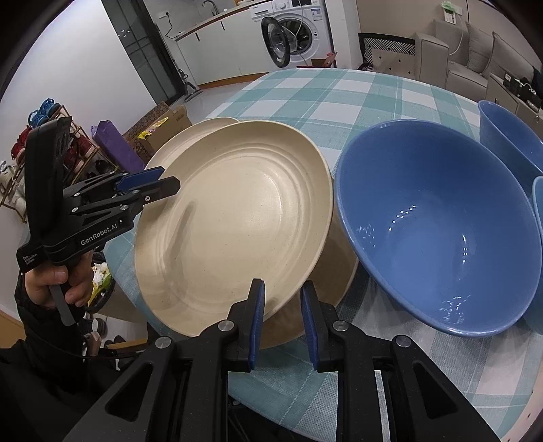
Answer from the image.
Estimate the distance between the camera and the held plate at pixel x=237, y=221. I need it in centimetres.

approximately 17.3 cm

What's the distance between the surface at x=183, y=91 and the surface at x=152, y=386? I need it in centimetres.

approximately 290.4 cm

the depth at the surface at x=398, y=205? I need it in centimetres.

approximately 16.3 cm

